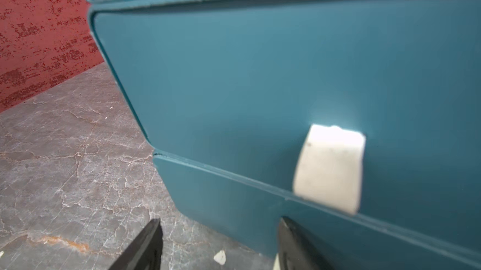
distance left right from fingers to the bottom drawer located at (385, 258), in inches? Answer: 2.7 inches right
